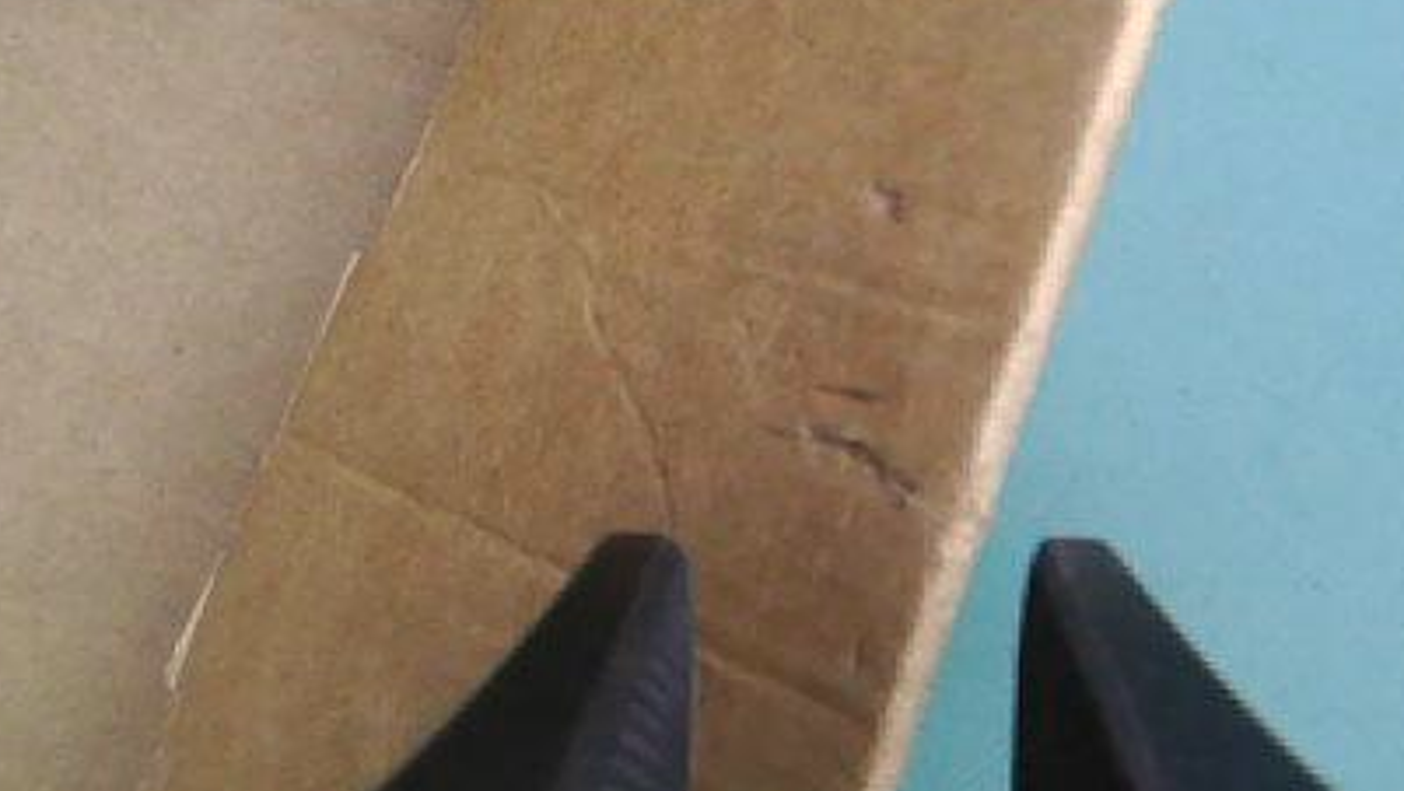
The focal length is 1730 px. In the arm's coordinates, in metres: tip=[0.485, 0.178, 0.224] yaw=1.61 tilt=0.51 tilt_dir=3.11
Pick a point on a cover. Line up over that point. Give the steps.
Cover: pixel (772, 201)
Where the gripper would land: (854, 658)
Offset right in the image ≈ -0.007 m
Offset up in the image ≈ 0.036 m
Image right, in the arm's axes = (cos(yaw), sin(yaw)) = (cos(1.61), sin(1.61)) = (-0.039, 0.999)
Image up, in the arm's axes = (-sin(yaw), cos(yaw)) = (-0.999, -0.039)
Move = offset right * image right + offset up * image up = -0.007 * (-0.039, 0.999) + 0.036 * (-0.999, -0.039) = (-0.036, -0.008) m
Target = tip + move = (0.485, 0.178) + (-0.036, -0.008) = (0.449, 0.170) m
Distance to move = sqrt((-0.036)^2 + (-0.008)^2) = 0.037 m
Already lined up (within 0.02 m)? 0.037 >= 0.02, so no
